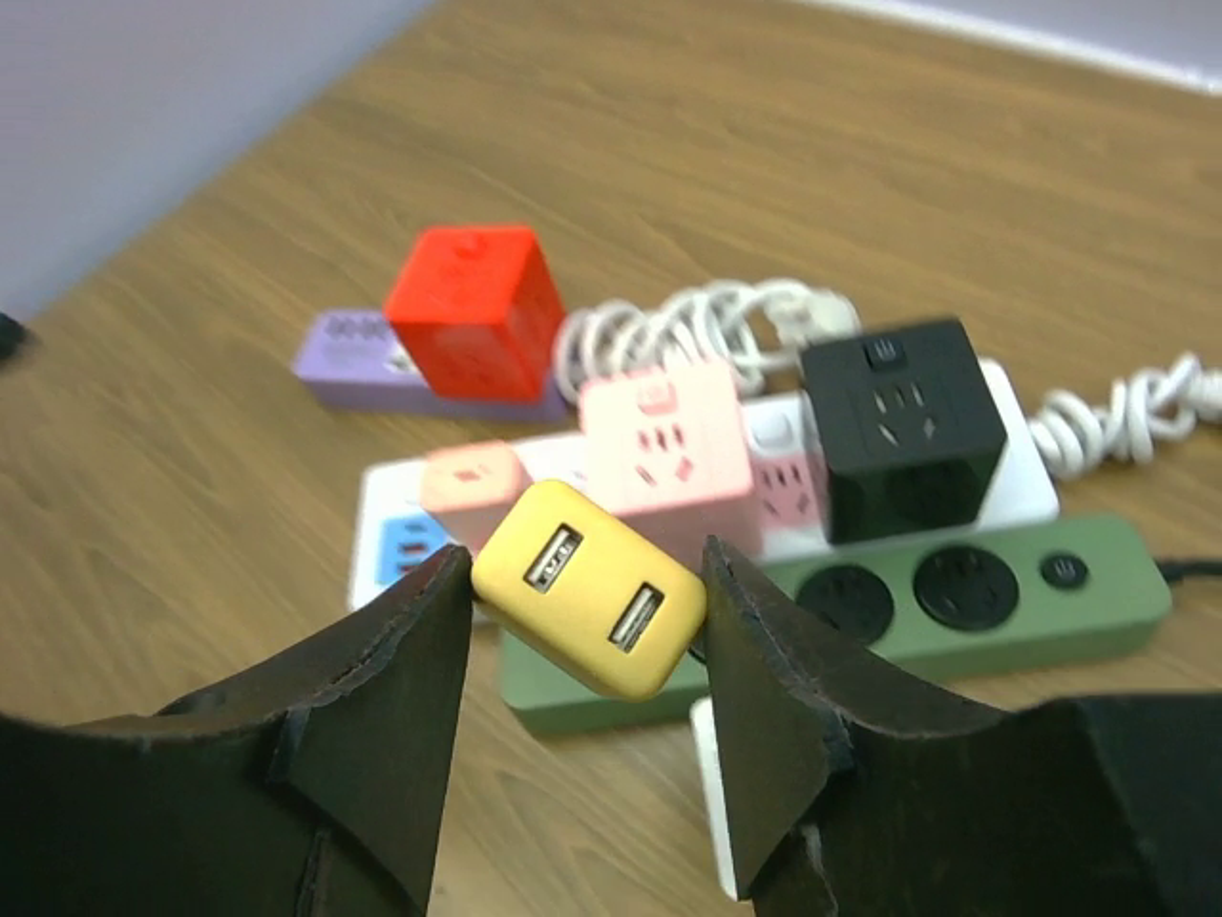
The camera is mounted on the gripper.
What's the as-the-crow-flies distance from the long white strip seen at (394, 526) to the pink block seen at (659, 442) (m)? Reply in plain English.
The distance separating the long white strip seen at (394, 526) and the pink block seen at (659, 442) is roughly 0.147 metres.
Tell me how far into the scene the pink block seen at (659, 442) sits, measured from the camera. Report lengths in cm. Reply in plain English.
Seen from the camera, the pink block seen at (659, 442) lies at a depth of 27.2 centimetres.
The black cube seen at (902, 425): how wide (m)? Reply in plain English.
For the black cube seen at (902, 425), the width is 0.057 metres.
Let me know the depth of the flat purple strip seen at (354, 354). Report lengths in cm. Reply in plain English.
From where the picture was taken, the flat purple strip seen at (354, 354) is about 41.8 centimetres away.
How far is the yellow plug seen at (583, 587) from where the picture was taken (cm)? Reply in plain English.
The yellow plug seen at (583, 587) has a depth from the camera of 13.2 centimetres.
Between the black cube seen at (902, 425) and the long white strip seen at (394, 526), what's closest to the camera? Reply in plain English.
Of the two, the black cube seen at (902, 425) and the long white strip seen at (394, 526), the one nearest the camera is the black cube.
